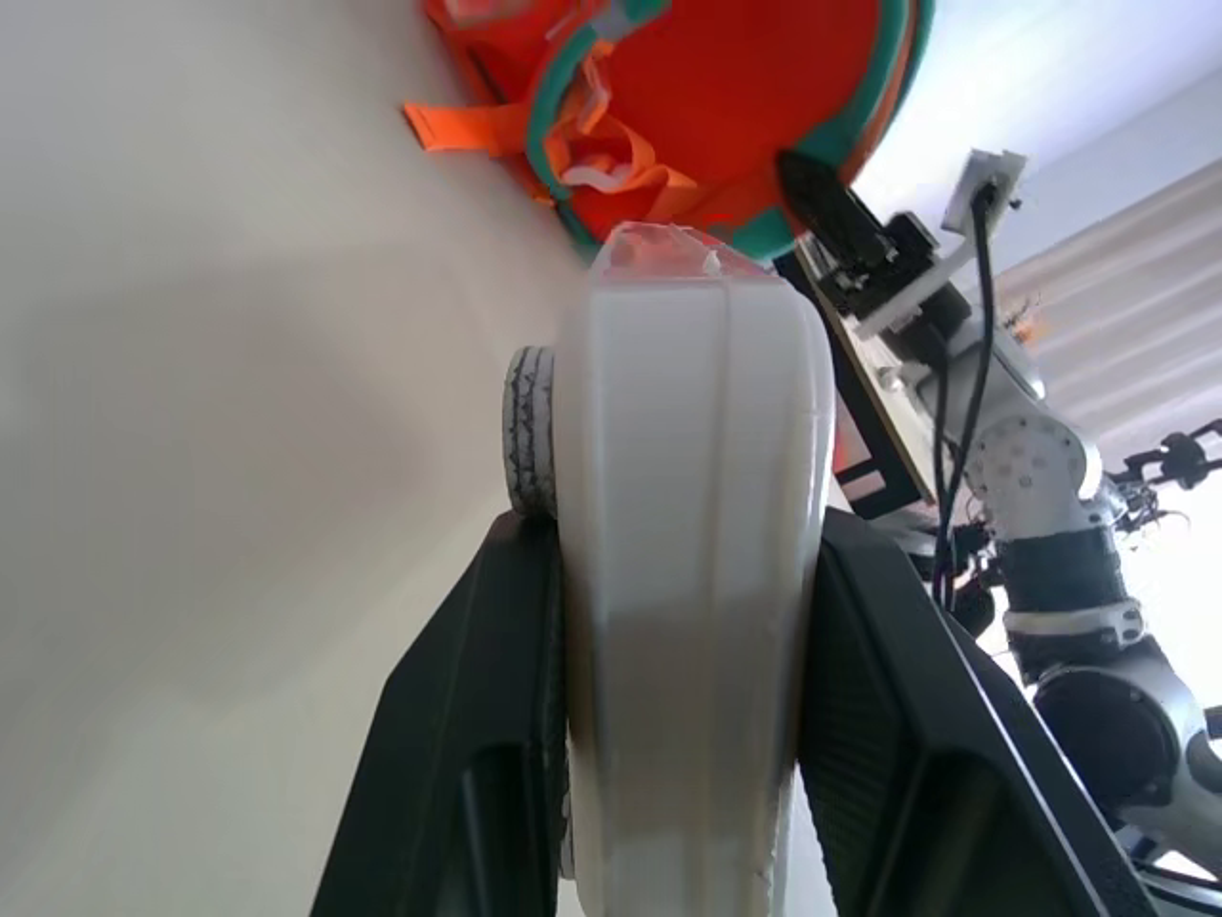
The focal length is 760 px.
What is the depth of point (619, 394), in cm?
6.6
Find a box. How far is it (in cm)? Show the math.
Location: (688, 480)
Endpoints: (566, 570), (814, 570)
Size in the image = 814 − 566 = 248 px
True size ≈ 2.3 cm
Distance from the camera = focal length × true size / size in the image = 760 × 2.3 / 248 = 7.0 cm
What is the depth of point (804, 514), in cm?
6.8
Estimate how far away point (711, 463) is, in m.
0.067
